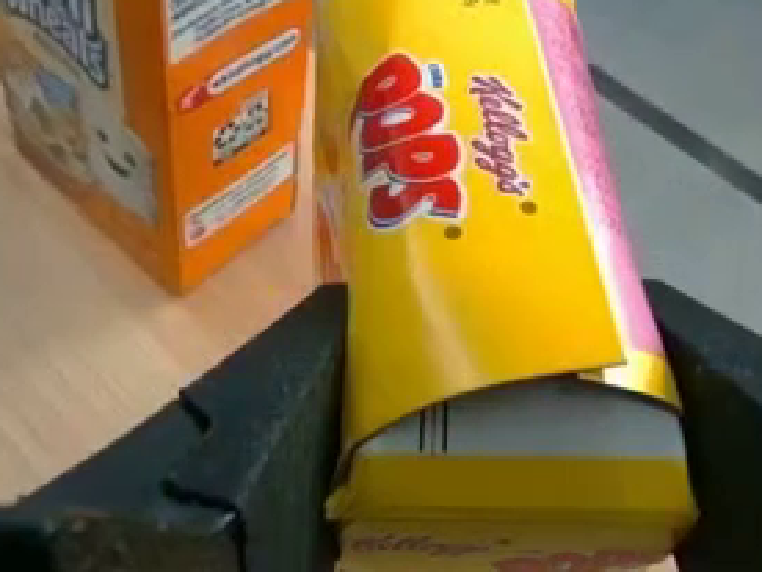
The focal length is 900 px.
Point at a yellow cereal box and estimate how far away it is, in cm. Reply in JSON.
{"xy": [514, 498], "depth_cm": 8.2}
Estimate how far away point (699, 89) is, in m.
2.038
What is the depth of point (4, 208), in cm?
24.2
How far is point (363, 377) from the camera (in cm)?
8.7
